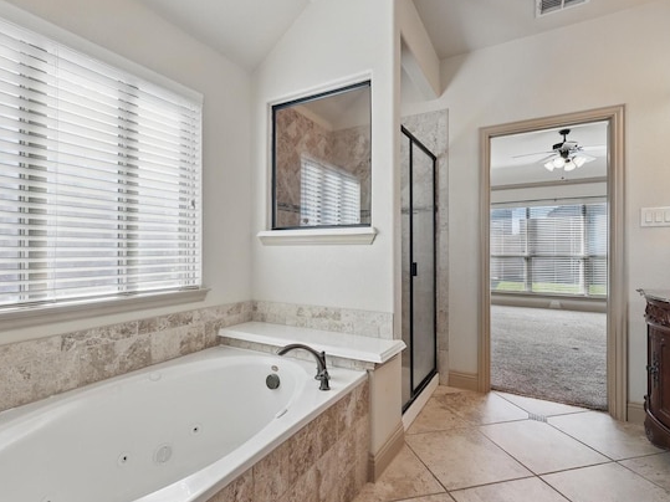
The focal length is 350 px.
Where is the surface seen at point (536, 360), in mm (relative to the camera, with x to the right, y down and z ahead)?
(1953, 1071, 3446)

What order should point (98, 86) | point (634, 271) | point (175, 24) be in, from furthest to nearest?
point (634, 271) > point (175, 24) > point (98, 86)

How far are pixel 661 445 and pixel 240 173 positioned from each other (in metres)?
2.93

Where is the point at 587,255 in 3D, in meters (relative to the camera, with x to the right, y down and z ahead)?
(4.47, 0.07, 6.30)

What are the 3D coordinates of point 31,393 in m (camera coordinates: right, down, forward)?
(-1.21, 0.56, 1.35)

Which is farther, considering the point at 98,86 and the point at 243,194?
the point at 243,194

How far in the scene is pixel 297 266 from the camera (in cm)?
224

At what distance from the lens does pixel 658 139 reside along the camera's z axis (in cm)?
223

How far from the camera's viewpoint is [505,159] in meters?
5.28

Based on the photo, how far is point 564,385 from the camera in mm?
2851

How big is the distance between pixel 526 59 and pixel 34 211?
3180mm

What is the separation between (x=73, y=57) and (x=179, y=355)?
153 cm

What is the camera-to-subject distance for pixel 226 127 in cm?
225

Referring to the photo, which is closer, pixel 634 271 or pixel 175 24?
pixel 175 24

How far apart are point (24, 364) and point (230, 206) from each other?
1315 millimetres

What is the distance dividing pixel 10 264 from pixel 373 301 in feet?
5.35

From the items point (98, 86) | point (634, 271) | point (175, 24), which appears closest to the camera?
point (98, 86)

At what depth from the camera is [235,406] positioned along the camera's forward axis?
1808mm

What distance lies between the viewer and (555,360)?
11.3 ft

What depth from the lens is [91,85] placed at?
156 centimetres

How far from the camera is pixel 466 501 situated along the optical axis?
1568 millimetres

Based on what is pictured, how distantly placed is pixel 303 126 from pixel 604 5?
2.10 meters
